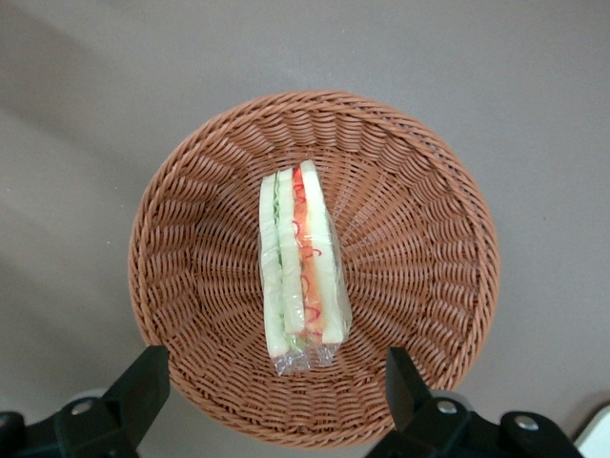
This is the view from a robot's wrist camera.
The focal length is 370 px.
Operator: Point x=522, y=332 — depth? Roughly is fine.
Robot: 35 cm.
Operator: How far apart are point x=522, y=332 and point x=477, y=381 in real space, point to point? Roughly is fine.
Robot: 6 cm.
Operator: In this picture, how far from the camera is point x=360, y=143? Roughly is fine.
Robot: 30 cm.
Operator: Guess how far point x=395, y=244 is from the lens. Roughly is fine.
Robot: 32 cm.
